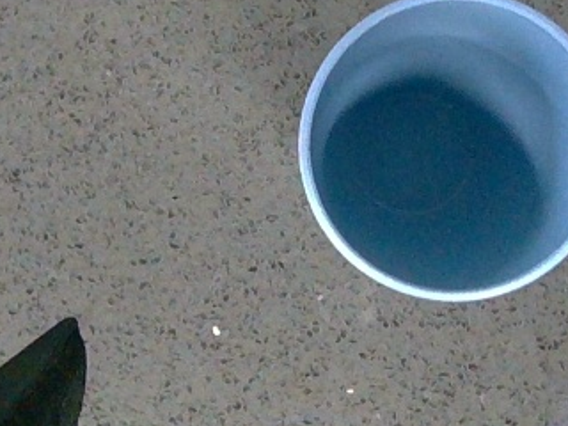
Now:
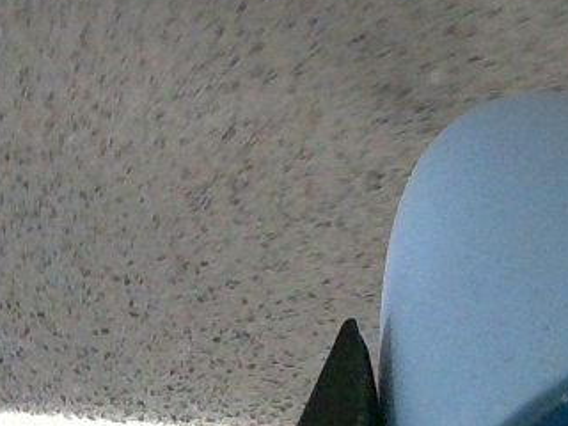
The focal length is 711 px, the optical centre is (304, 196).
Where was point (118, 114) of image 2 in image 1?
[178, 61]
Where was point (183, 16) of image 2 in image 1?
out of view
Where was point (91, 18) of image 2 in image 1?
out of view
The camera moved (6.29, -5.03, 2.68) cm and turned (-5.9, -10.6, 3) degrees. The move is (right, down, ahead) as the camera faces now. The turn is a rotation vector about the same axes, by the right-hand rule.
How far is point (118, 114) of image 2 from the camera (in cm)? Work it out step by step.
In image 1: (178, 61)
Lens distortion: small
Corrected for the turn = (178, 61) rotated by (5.9, 10.6, -3) degrees = (301, -10)
Disparity in x = 301 − 118 = 183 px
Pixels from centre = 301 − 304 = -3 px
Depth = (focal length × move right − pixels from centre × move ahead) ÷ disparity = (711 × 6.29 − (-3) × 2.68) ÷ 183 = (4472.19 − (-8.04)) ÷ 183 = 4480.23 ÷ 183 = 24.5 cm
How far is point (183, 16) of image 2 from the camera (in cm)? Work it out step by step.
In image 1: out of view, so can't triangulate
Depth by eye ≈ 23.6 cm
